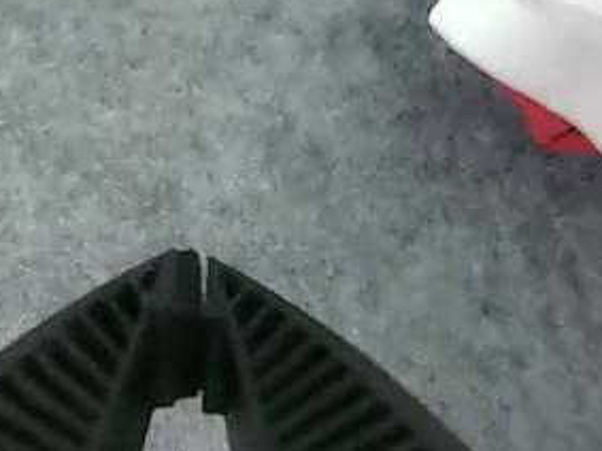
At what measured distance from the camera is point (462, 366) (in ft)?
0.701

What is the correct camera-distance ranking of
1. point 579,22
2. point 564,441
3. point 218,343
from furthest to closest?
point 564,441 > point 579,22 > point 218,343

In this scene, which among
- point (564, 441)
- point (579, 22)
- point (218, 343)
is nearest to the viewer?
point (218, 343)

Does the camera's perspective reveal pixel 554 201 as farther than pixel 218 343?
Yes

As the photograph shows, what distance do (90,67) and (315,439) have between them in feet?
0.479

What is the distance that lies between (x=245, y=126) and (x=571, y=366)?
0.288ft

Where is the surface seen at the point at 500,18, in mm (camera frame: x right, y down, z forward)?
(33, -34, 157)

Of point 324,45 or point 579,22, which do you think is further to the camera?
point 324,45

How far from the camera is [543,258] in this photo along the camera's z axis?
21.4cm

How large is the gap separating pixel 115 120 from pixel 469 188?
0.270 feet

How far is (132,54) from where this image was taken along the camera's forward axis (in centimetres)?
22.1

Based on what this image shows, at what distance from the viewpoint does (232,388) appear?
0.113m

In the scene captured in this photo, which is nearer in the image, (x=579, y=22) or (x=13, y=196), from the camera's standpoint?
(x=579, y=22)

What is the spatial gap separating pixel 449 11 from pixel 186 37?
0.075 m

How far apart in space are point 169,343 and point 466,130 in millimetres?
115

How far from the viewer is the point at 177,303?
0.398ft

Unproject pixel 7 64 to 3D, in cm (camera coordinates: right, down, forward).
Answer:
(-7.0, -3.8, 22.3)

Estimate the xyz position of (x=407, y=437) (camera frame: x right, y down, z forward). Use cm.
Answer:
(1.0, 2.1, 9.8)

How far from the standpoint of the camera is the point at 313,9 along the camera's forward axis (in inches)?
8.61

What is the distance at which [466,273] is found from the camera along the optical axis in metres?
0.215

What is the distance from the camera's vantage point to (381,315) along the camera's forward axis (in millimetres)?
215

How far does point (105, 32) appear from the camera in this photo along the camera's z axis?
0.727 feet

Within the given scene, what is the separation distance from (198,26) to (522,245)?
0.088 metres
